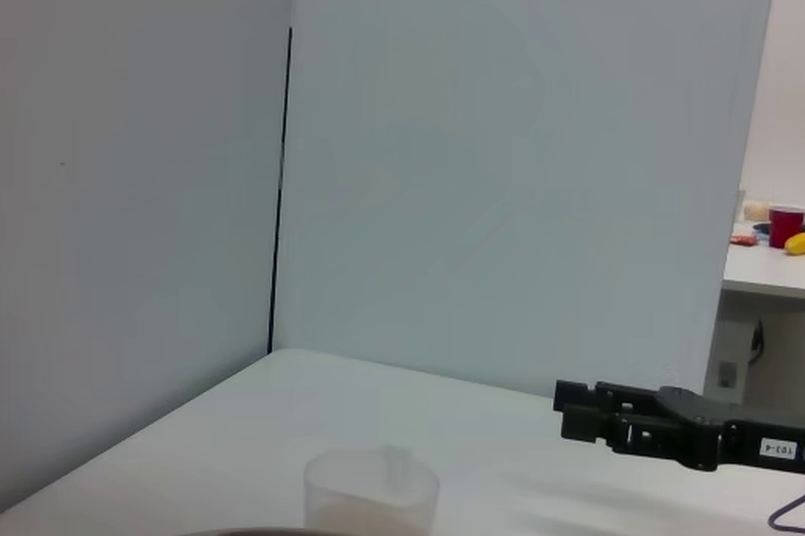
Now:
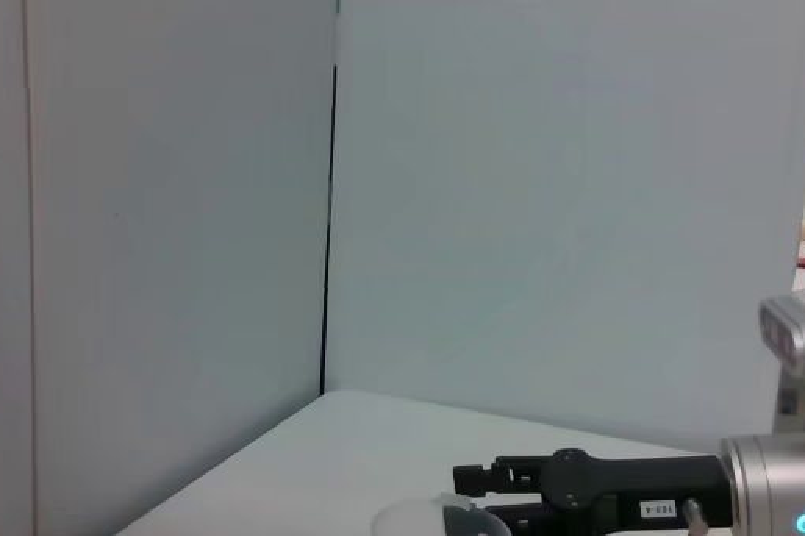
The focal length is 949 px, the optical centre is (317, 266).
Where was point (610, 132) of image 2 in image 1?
[556, 101]
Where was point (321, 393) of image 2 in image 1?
[268, 351]
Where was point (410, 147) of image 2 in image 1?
[362, 111]
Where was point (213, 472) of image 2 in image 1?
[157, 425]
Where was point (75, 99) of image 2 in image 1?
[21, 46]
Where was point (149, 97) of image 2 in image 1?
[97, 49]
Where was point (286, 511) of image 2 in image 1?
[227, 462]
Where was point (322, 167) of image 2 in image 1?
[275, 129]
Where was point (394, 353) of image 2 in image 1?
[341, 315]
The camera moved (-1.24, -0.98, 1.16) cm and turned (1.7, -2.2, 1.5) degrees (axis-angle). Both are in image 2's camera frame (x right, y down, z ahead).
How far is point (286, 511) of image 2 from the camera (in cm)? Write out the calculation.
In image 1: (227, 462)
Lens distortion: small
Without the rotation = (227, 462) rotated by (-1.7, 2.2, -1.5) degrees = (269, 493)
Shift in y = 493 - 511 = -18 px
Pixels from centre = 493 - 266 = 227 px
Depth = (focal length · move down - pixels from centre · move ahead) / shift = (949 · (-0.98) - 227 · 1.16) / (-18) = (-930.02 - 263.32) / (-18) = -1193.34 / (-18) = 66.3 cm
